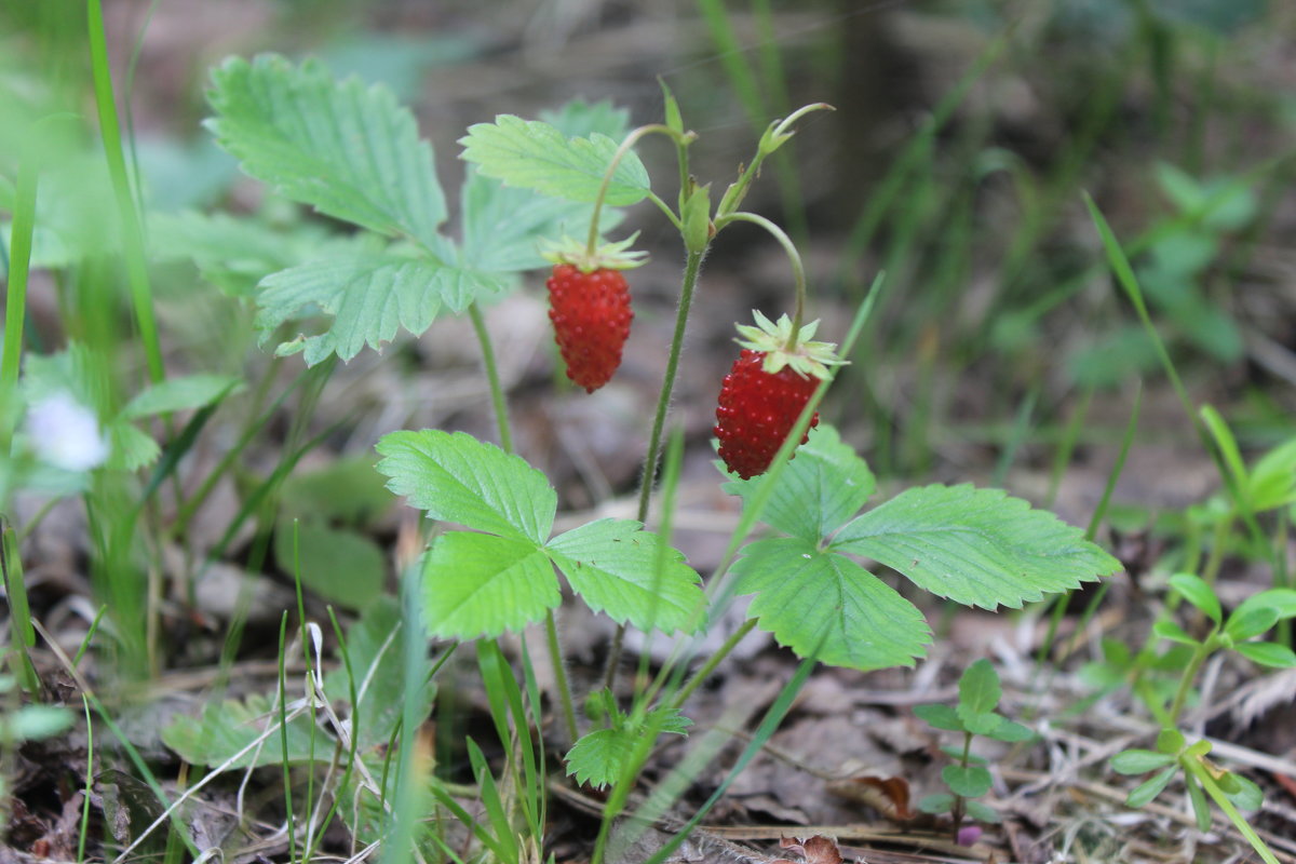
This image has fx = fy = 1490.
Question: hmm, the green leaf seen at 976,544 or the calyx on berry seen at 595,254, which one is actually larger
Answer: The green leaf.

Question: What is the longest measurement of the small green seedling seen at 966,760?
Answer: 2.1cm.

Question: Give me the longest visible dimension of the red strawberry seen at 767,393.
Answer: 1.8cm.

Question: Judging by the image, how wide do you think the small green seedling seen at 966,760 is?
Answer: 1.4cm.

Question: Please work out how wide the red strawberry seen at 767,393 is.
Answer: 1.1cm.

